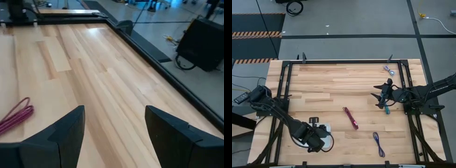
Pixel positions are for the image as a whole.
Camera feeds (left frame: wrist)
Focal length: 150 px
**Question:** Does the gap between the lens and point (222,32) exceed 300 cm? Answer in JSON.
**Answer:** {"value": false}

